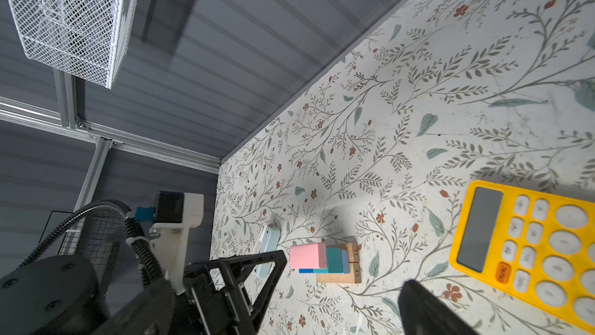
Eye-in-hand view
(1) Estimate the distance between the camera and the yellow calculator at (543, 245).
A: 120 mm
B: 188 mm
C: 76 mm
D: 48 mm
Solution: B
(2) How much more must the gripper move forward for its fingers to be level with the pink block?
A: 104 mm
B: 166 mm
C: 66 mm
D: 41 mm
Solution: B
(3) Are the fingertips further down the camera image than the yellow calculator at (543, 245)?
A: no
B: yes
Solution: B
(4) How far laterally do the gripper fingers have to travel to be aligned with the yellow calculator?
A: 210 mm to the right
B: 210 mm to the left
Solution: A
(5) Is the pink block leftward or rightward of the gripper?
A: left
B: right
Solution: B
